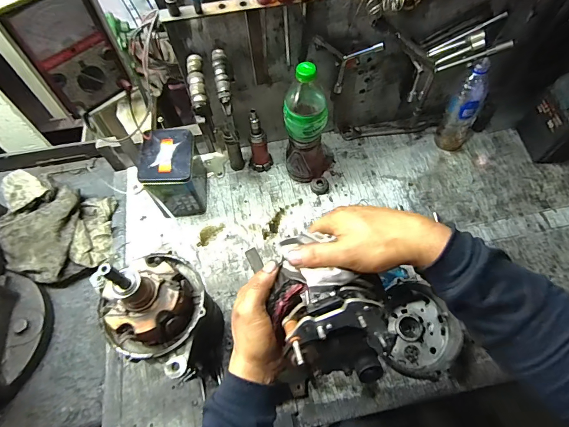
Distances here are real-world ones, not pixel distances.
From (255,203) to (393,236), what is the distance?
456 millimetres

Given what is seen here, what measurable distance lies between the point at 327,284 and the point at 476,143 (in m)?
0.663

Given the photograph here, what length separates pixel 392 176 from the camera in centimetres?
75.7

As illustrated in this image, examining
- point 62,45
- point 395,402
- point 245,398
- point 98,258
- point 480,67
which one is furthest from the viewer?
point 98,258

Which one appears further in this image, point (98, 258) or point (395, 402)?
point (98, 258)

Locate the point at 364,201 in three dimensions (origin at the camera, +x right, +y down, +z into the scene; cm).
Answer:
(16.6, -2.5, 71.1)

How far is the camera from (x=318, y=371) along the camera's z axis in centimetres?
35.7

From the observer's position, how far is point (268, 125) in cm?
77.2

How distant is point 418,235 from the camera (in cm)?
31.6

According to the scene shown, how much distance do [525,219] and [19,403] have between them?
100.7 centimetres

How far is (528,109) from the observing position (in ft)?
2.515

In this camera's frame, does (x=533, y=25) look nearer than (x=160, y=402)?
No

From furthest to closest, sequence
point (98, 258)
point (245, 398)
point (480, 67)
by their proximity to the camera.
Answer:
point (98, 258)
point (480, 67)
point (245, 398)

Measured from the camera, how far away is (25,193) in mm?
708

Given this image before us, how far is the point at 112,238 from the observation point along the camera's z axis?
2.360 ft

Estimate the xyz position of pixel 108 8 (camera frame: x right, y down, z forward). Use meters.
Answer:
(-0.637, -0.740, 1.259)

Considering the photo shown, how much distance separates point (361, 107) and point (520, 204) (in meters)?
0.397

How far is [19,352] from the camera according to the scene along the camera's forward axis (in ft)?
2.007

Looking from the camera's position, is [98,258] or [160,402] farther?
[98,258]

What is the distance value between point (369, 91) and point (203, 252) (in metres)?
0.485

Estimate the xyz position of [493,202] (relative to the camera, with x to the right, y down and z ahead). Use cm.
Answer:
(44.0, -2.3, 72.1)

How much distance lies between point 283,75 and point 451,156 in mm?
422

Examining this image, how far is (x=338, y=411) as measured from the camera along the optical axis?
0.553 meters
